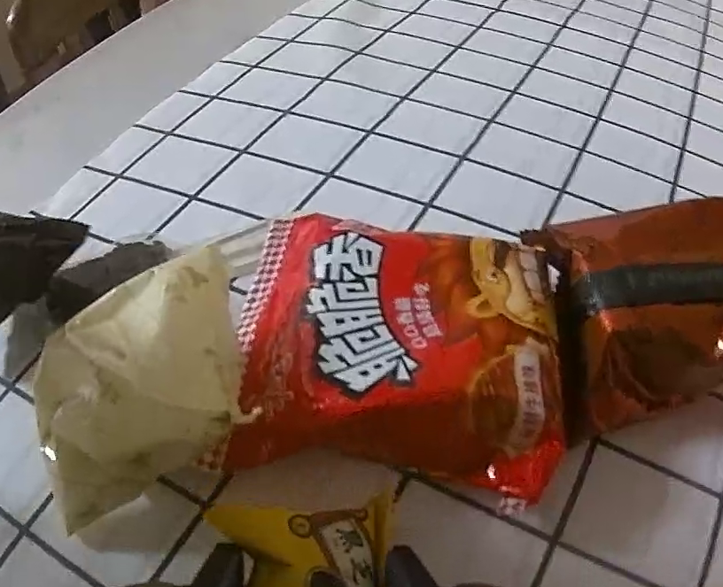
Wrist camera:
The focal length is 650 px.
### Next: the surface at (128, 62) or the surface at (641, 513), which is closer to the camera?
1) the surface at (641, 513)
2) the surface at (128, 62)
1)

### How far off is the surface at (518, 2) from the surface at (381, 274)?
1) 332 mm
2) 215 mm
1)

### I'd like the distance from the camera to the surface at (500, 372).
1) 1825 mm
2) 381 mm
3) 174 mm
4) 834 mm
3)

### From this vantage point, how far off is the surface at (518, 2)?
1) 249 mm
2) 771 mm
3) 141 mm
4) 438 mm
4)

### How far back from the lens is the surface at (499, 211)?
1) 273 mm
2) 92 mm
3) 159 mm
1)

